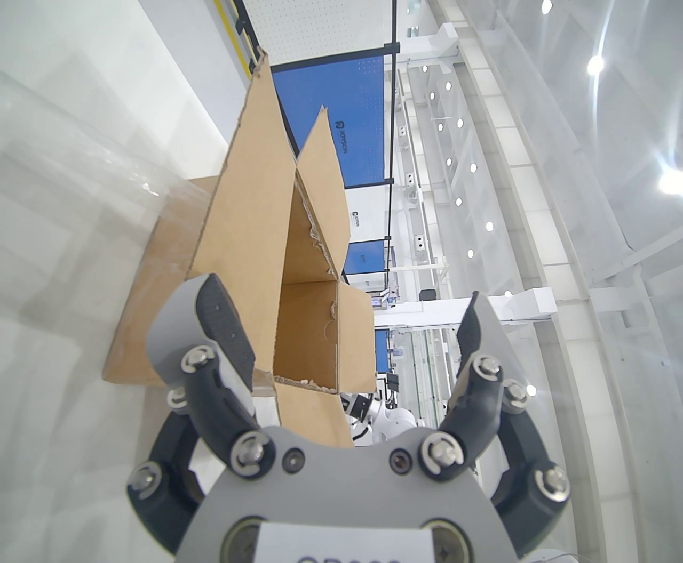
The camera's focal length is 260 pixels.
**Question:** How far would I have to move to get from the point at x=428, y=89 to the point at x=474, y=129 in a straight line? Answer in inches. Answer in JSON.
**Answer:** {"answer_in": 104.4}

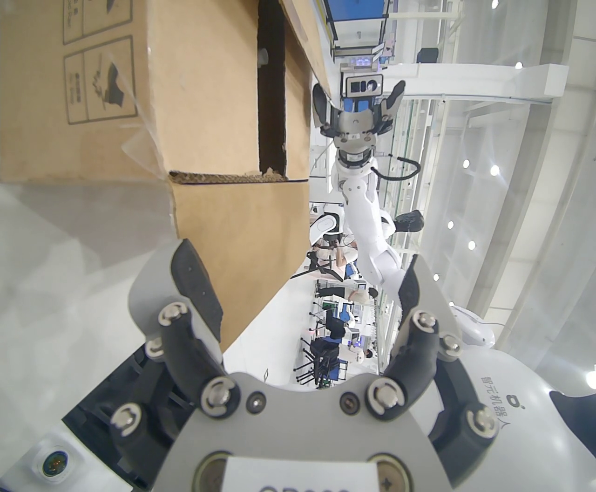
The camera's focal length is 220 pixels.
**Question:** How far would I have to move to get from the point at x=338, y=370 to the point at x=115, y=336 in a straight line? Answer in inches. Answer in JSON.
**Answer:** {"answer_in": 207.5}

